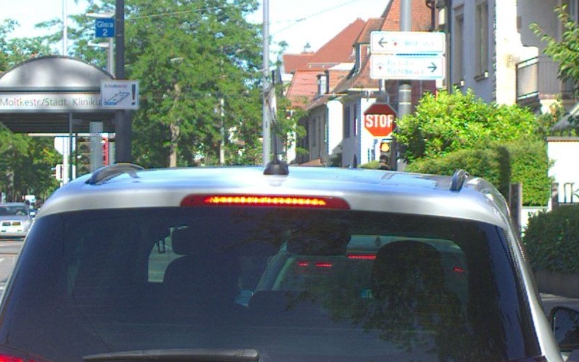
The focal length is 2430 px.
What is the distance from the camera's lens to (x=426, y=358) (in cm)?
623

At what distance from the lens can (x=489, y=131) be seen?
187 ft

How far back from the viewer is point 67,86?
3138cm

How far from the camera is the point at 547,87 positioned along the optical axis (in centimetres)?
6708

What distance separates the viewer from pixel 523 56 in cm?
6712

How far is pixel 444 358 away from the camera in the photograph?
6224 millimetres
